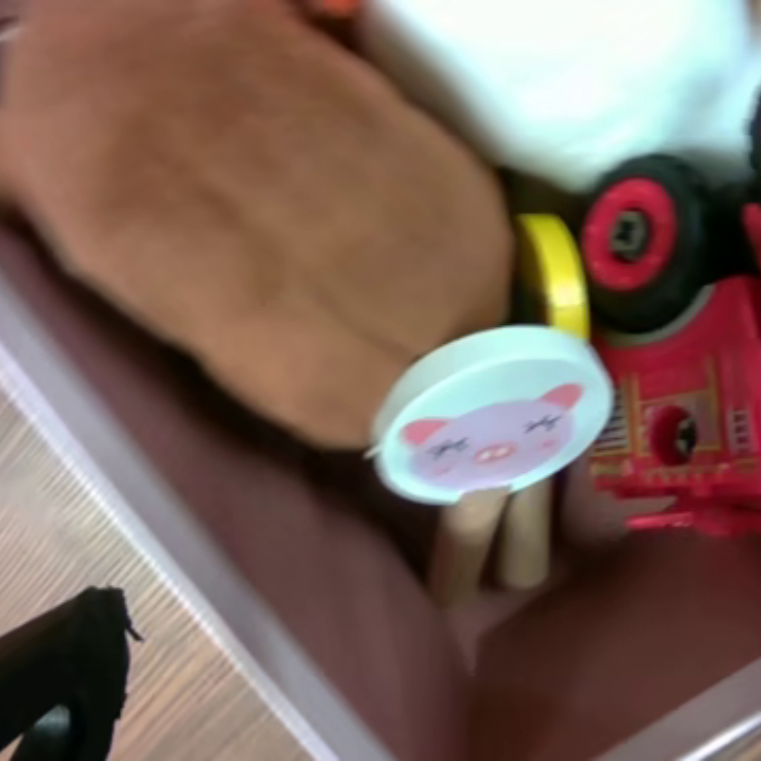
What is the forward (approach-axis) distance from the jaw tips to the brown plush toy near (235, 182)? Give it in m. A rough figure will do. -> 0.04 m
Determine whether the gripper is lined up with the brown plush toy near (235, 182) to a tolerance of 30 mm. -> no
